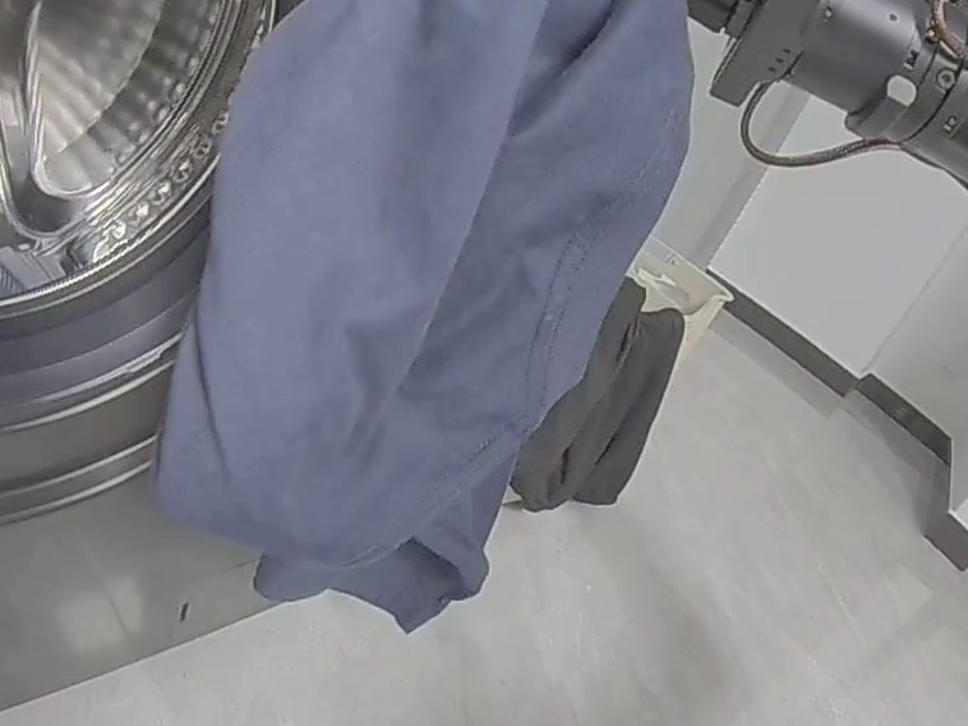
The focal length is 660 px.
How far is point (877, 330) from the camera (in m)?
1.97
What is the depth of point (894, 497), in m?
1.58
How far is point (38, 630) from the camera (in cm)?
40.4
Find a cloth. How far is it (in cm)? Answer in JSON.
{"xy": [584, 453], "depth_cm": 79.4}
